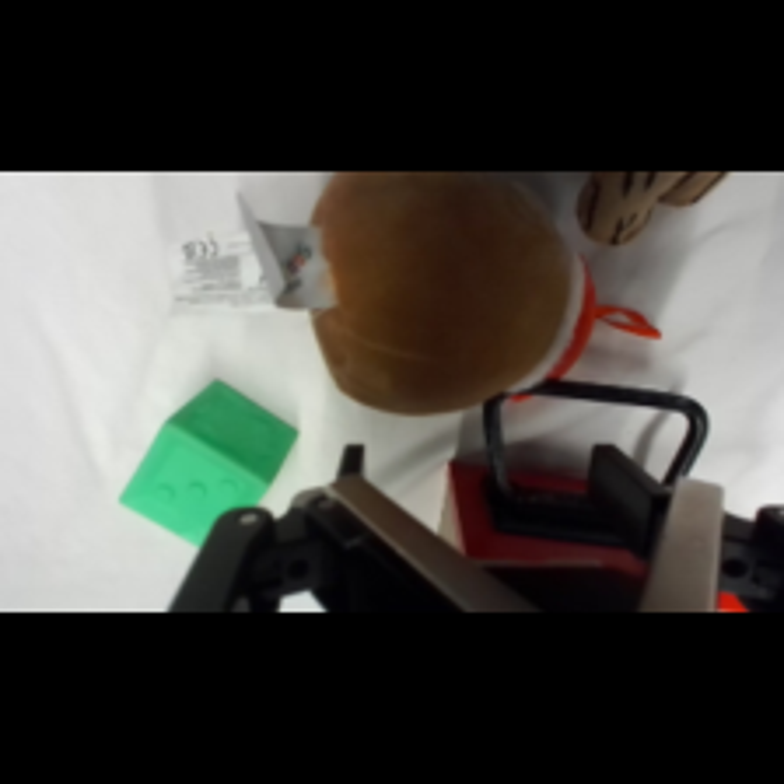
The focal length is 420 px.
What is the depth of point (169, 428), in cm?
19.0
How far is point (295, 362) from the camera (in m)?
0.226
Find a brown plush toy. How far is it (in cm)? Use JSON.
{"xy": [614, 208], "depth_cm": 16.3}
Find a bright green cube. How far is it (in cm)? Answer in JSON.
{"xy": [222, 453], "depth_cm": 19.5}
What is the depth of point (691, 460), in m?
0.222
